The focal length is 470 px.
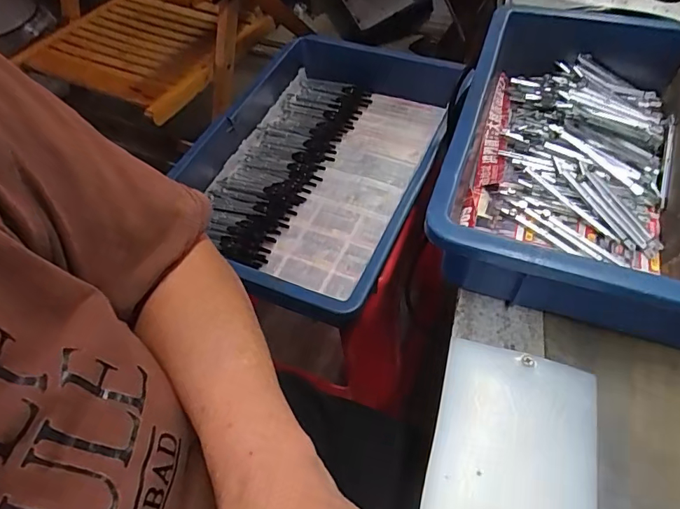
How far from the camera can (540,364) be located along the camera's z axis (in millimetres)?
308

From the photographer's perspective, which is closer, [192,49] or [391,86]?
[391,86]

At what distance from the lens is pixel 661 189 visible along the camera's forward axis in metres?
0.37

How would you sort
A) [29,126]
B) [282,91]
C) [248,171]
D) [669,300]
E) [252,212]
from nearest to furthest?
[29,126] < [669,300] < [252,212] < [248,171] < [282,91]

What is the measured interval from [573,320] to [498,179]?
0.432 feet

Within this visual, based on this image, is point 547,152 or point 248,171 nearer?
point 547,152

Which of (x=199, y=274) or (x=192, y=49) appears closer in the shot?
(x=199, y=274)

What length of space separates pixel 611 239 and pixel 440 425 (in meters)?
0.20

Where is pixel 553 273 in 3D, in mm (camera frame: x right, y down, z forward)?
(125, 11, 275)

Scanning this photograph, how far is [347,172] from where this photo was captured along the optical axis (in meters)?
0.64

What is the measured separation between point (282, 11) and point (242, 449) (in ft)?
3.63

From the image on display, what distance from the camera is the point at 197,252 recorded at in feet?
0.97

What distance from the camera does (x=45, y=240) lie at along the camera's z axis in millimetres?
204

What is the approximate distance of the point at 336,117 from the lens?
687 millimetres

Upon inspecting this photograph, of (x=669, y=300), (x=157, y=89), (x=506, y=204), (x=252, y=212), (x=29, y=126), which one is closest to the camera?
(x=29, y=126)

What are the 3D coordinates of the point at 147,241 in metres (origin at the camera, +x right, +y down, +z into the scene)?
(-0.106, -0.007, 0.262)

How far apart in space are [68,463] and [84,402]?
0.02 metres

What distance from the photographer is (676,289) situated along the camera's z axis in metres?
0.26

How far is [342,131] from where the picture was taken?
67.8 centimetres

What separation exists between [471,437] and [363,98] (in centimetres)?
56.0

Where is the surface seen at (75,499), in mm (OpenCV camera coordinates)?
(-102, 95, 184)

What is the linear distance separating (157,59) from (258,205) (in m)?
0.69

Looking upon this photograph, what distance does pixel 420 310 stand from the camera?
2.931ft
